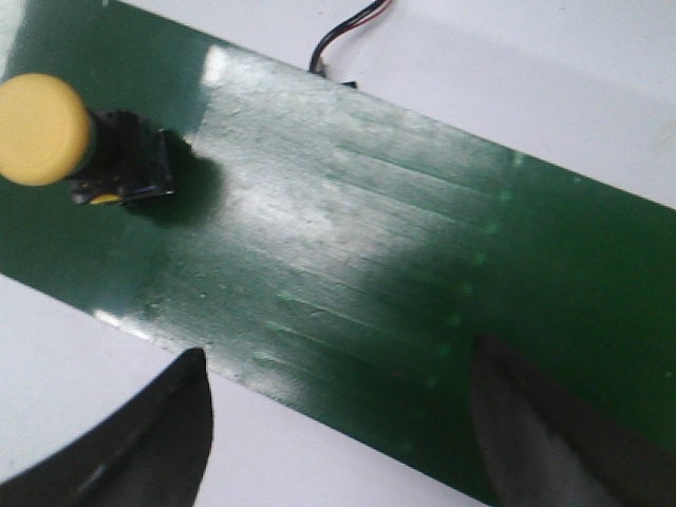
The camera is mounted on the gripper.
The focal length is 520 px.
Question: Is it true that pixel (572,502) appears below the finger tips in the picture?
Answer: yes

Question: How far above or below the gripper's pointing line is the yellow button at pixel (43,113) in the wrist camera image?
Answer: 4.9cm up

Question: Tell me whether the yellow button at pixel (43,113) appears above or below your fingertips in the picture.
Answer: above

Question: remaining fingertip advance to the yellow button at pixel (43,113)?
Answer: approximately 8.1cm

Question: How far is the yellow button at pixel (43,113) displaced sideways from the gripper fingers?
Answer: 10.1cm to the left

